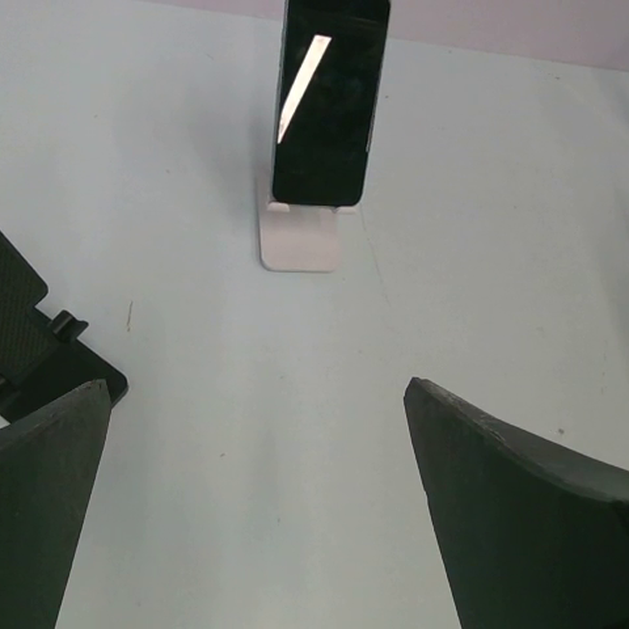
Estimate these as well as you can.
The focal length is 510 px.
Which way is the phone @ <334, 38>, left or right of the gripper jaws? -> Right.
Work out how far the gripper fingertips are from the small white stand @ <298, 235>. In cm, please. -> 30.1 cm.
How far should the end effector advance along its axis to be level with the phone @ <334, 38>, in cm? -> 28.0 cm.
